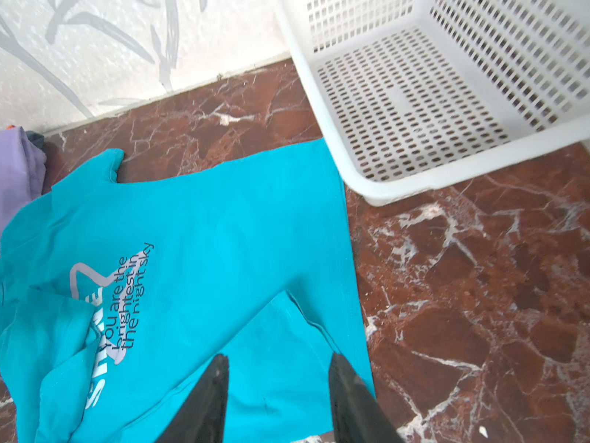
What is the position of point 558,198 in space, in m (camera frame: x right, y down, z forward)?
(0.282, -0.024, 0.291)

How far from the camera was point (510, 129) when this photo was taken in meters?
0.321

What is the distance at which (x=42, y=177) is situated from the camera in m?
0.457

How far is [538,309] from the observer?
0.256 m

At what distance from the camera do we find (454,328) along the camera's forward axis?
26.1 centimetres

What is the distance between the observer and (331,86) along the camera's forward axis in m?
0.406

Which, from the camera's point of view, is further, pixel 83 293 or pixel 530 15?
pixel 83 293

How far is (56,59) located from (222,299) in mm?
535

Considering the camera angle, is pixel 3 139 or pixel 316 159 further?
pixel 3 139

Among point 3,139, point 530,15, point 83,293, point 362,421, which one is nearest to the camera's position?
point 362,421

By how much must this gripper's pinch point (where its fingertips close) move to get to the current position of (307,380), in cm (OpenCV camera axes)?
(2.0, 10.4, 16.7)

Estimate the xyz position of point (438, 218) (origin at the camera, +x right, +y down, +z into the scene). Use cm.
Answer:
(16.6, -0.4, 30.4)

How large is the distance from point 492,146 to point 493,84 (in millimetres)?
81

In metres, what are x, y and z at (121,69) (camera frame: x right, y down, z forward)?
(-0.343, -0.282, 0.468)

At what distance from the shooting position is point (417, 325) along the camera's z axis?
0.266 m

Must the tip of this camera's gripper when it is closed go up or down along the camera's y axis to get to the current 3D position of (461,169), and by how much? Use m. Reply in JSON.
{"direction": "up", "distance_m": 0.089}

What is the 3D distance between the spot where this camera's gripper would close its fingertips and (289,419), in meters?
0.208

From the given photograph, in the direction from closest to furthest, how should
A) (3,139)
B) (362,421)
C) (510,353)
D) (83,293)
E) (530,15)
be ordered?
(362,421) < (510,353) < (530,15) < (83,293) < (3,139)

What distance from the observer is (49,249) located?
0.387 m

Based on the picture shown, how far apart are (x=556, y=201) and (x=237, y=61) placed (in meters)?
0.526

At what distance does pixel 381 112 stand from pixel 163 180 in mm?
355

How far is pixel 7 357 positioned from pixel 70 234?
0.175 metres

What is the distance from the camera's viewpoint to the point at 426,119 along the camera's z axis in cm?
35.3

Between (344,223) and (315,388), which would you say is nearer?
(315,388)

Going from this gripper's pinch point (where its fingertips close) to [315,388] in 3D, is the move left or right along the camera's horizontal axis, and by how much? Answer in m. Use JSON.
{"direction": "right", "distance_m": 0.029}

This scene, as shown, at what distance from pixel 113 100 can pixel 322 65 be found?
45.0 cm

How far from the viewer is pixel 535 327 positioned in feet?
0.824
